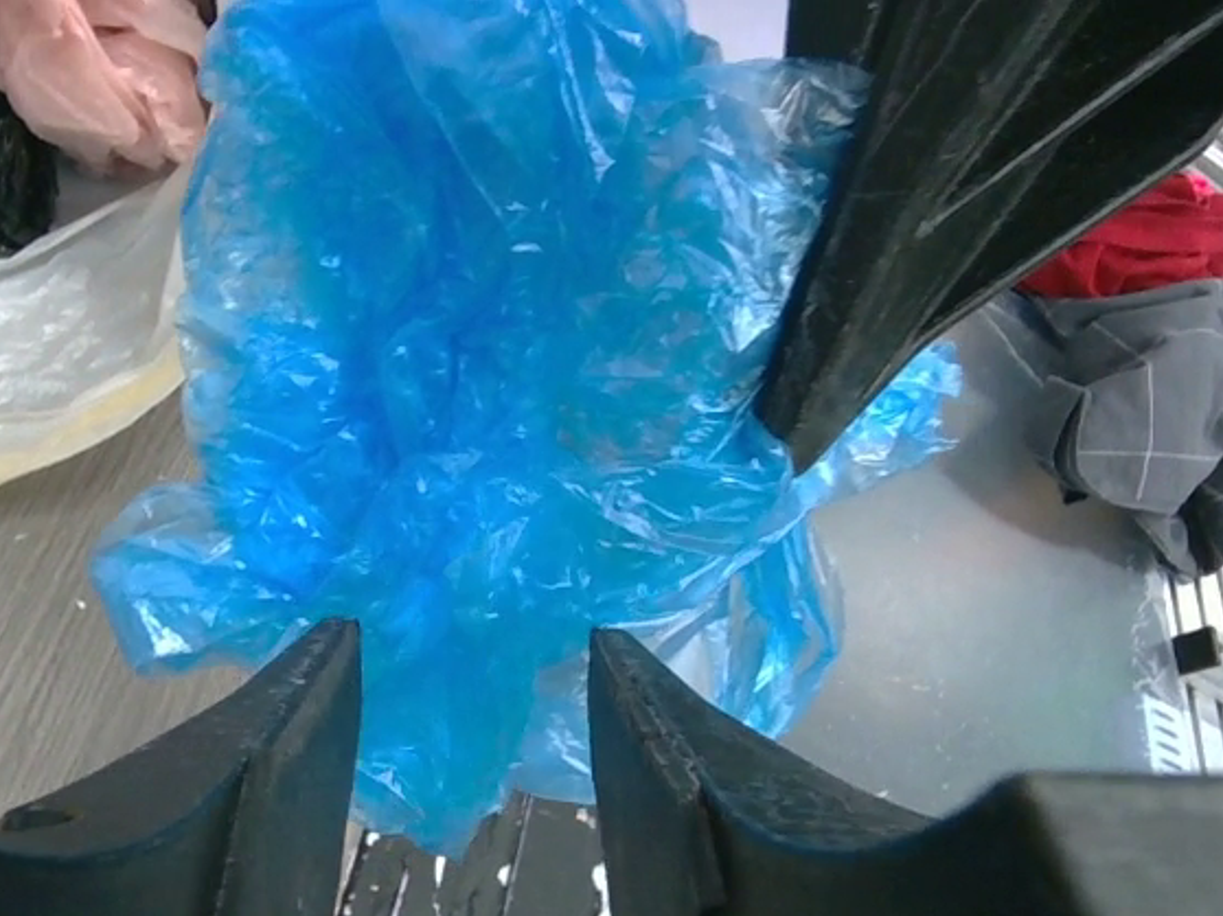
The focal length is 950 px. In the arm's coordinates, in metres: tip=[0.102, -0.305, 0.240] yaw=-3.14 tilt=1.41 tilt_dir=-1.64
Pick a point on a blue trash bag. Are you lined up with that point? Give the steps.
Blue trash bag: at (509, 193)
Going straight down, the gripper lands at: (470, 640)
Offset right in the image ~ -0.017 m (measured in the arm's xy plane; from this camera angle, the point appears right of the landing spot)
Offset up in the image ~ 0.041 m
Image right, in the arm's axes = (cos(yaw), sin(yaw)) = (cos(-3.14), sin(-3.14)) = (-1.000, -0.002)
Image up, in the arm's axes = (-sin(yaw), cos(yaw)) = (0.002, -1.000)
Move = offset right * image right + offset up * image up = -0.017 * (-1.000, -0.002) + 0.041 * (0.002, -1.000) = (0.017, -0.041) m
Goal = tip + move = (0.102, -0.305) + (0.017, -0.041) = (0.119, -0.346) m
Distance to move = sqrt(0.017**2 + (-0.041)**2) = 0.044 m
Lined up (within 0.02 m)? 0.044 >= 0.02, so no
